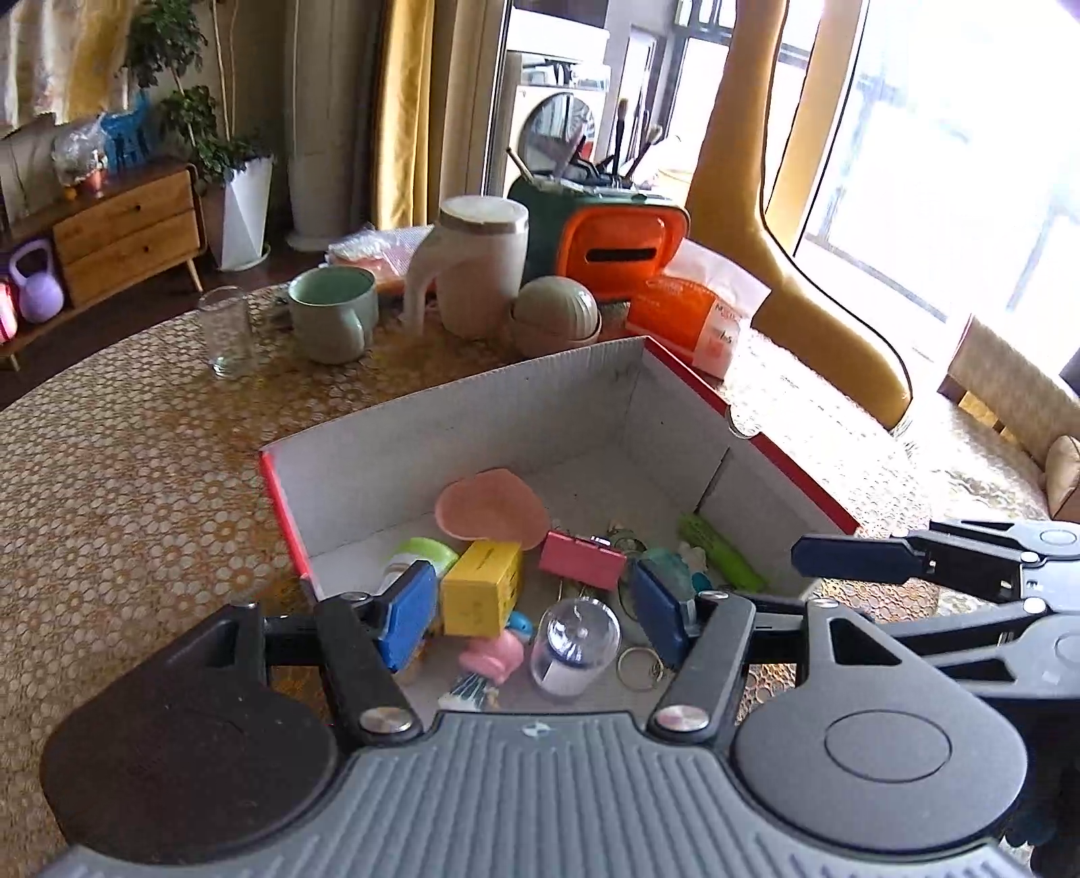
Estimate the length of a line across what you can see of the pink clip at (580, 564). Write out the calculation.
Actual size: about 2.6 cm
Opposite edges: (576, 580), (589, 539)
Apparent size = sqrt((589 - 576)^2 + (580 - 539)^2) = 43 px
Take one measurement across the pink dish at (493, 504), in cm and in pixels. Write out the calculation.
Actual size: about 7.4 cm
Opposite edges: (438, 496), (548, 515)
Apparent size = sqrt((548 - 438)^2 + (515 - 496)^2) = 112 px
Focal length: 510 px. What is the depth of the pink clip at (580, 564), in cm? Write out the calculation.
Depth = focal length * actual size / apparent size = 510 * 2.6 / 43 = 30.8 cm
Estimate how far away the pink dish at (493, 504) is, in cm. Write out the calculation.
Depth = focal length * actual size / apparent size = 510 * 7.4 / 112 = 33.7 cm
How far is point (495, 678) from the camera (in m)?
0.249
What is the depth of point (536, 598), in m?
0.310
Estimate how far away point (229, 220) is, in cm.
135.6
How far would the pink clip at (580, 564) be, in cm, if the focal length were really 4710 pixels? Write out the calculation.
Depth = focal length * actual size / apparent size = 4710 * 2.6 / 43 = 284.8 cm
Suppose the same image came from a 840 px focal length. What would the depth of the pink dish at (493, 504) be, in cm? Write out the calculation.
Depth = focal length * actual size / apparent size = 840 * 7.4 / 112 = 55.5 cm
